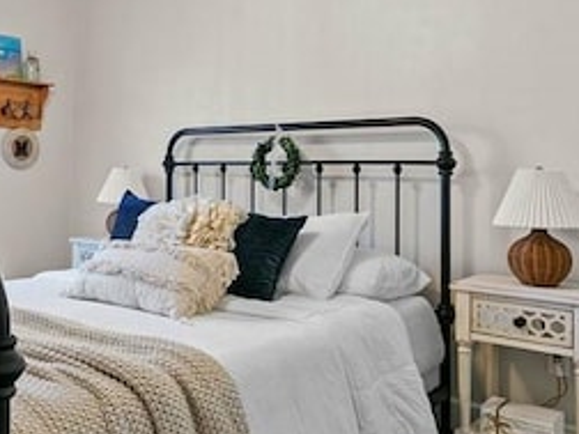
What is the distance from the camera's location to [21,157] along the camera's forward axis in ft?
14.2

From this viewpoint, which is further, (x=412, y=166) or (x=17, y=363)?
(x=412, y=166)

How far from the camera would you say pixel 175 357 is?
1.95 metres

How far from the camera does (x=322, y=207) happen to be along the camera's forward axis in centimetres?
366

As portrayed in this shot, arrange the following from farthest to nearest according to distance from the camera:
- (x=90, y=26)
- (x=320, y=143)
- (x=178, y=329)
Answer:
(x=90, y=26) → (x=320, y=143) → (x=178, y=329)

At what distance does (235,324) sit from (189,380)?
614 mm

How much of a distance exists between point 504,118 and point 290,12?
3.95 feet

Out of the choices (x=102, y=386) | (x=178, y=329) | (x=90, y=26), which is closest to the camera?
(x=102, y=386)

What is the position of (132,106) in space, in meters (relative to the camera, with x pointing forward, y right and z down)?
(4.39, -0.97, -0.68)

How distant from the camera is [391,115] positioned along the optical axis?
11.3ft

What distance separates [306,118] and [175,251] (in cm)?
123

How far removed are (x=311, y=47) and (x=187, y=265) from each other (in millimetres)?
1497

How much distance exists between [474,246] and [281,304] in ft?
3.04

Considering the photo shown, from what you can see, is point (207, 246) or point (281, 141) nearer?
point (207, 246)

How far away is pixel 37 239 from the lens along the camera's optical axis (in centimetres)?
449

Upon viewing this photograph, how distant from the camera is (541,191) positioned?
9.08 feet

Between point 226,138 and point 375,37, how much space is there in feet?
3.24

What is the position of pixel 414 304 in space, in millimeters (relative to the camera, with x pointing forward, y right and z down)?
(3116, 480, 340)

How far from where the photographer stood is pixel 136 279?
8.85ft

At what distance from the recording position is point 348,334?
8.39 ft

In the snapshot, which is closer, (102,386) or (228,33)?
(102,386)

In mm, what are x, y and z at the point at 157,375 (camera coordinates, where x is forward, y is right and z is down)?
(1799, -328, 381)

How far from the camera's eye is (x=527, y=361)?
10.4ft
